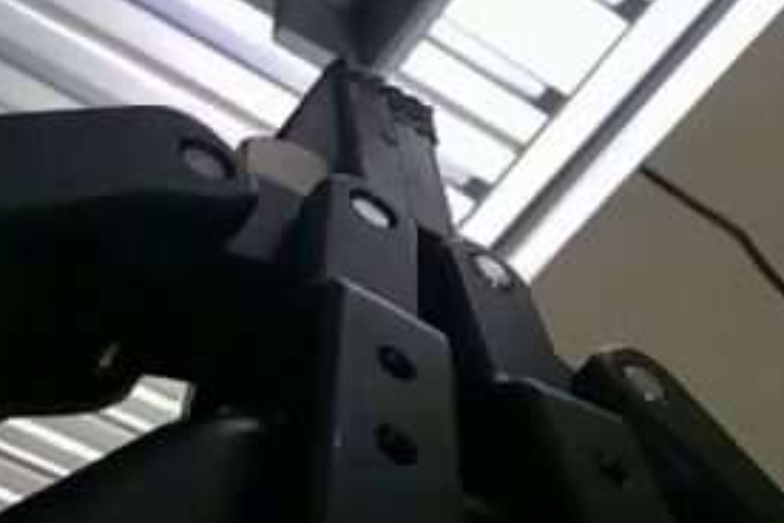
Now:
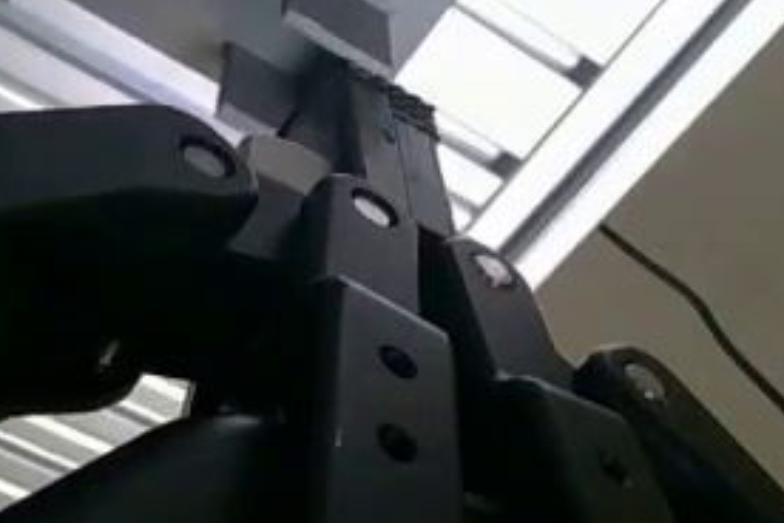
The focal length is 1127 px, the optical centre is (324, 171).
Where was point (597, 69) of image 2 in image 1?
[644, 3]
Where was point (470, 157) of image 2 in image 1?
[513, 92]
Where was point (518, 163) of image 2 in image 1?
[563, 99]
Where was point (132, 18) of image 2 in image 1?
out of view
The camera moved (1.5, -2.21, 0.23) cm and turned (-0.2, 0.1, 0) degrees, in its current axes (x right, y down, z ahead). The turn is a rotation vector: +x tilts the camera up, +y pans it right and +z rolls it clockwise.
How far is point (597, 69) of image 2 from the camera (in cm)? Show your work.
Match in image 1: (644, 3)
Lens distortion: small
Corrected for the turn = (644, 3) rotated by (0.2, -0.1, 0) degrees = (642, -1)
Disparity in y = -1 - 69 = -70 px
Pixels from centre = -1 - 171 = -172 px
Depth = (focal length * move down - pixels from centre * move ahead) / disparity = (1127 * (-2.21) - (-172) * 0.23) / (-70) = (-2490.67 - (-39.56)) / (-70) = -2451.11 / (-70) = 35.0 cm
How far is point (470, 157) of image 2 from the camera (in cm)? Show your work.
Match in image 1: (513, 92)
Lens distortion: small
Corrected for the turn = (513, 92) rotated by (0.2, -0.1, 0) degrees = (511, 88)
Disparity in y = 88 - 157 = -69 px
Pixels from centre = 88 - 171 = -83 px
Depth = (focal length * move down - pixels from centre * move ahead) / disparity = (1127 * (-2.21) - (-83) * 0.23) / (-69) = (-2490.67 - (-19.09)) / (-69) = -2471.58 / (-69) = 35.8 cm
